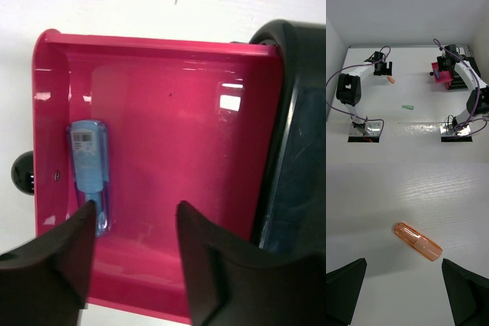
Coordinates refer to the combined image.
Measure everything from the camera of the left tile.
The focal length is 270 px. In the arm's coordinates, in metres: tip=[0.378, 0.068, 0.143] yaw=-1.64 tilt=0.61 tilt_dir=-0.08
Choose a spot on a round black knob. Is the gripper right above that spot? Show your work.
Round black knob: at (23, 173)
Where the gripper would land: (137, 184)
Error right in the image ≈ -0.076 m
Error up in the image ≈ 0.010 m
Image right, in the arm's axes = (cos(yaw), sin(yaw)) = (cos(-1.64), sin(-1.64)) = (-0.069, -0.998)
Image up, in the arm's axes = (-sin(yaw), cos(yaw)) = (0.998, -0.069)
Move = error right × image right + error up × image up = -0.076 × (-0.069, -0.998) + 0.010 × (0.998, -0.069) = (0.015, 0.075) m
Target = tip + move = (0.378, 0.068) + (0.015, 0.075) = (0.393, 0.143) m
Length of the move = √(0.015² + 0.075²) = 0.076 m
Lined up (within 0.02 m)? 0.076 ≥ 0.02, so no
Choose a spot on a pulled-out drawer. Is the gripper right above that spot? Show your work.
Pulled-out drawer: at (191, 136)
Where the gripper would land: (137, 184)
Error right in the image ≈ 0.036 m
Error up in the image ≈ 0.035 m
Image right, in the arm's axes = (cos(yaw), sin(yaw)) = (cos(-1.64), sin(-1.64)) = (-0.069, -0.998)
Image up, in the arm's axes = (-sin(yaw), cos(yaw)) = (0.998, -0.069)
Move = error right × image right + error up × image up = 0.036 × (-0.069, -0.998) + 0.035 × (0.998, -0.069) = (0.032, -0.038) m
Target = tip + move = (0.378, 0.068) + (0.032, -0.038) = (0.410, 0.030) m
Length of the move = √(0.032² + (-0.038)²) = 0.050 m
Lined up (within 0.02 m)? 0.050 ≥ 0.02, so no
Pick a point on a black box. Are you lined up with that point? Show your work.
Black box: at (314, 136)
Where the gripper would land: (137, 184)
Error right in the image ≈ 0.078 m
Error up in the image ≈ 0.042 m
Image right, in the arm's axes = (cos(yaw), sin(yaw)) = (cos(-1.64), sin(-1.64)) = (-0.069, -0.998)
Image up, in the arm's axes = (-sin(yaw), cos(yaw)) = (0.998, -0.069)
Move = error right × image right + error up × image up = 0.078 × (-0.069, -0.998) + 0.042 × (0.998, -0.069) = (0.037, -0.081) m
Target = tip + move = (0.378, 0.068) + (0.037, -0.081) = (0.415, -0.013) m
Length of the move = √(0.037² + (-0.081)²) = 0.089 m
Lined up (within 0.02 m)? 0.089 ≥ 0.02, so no
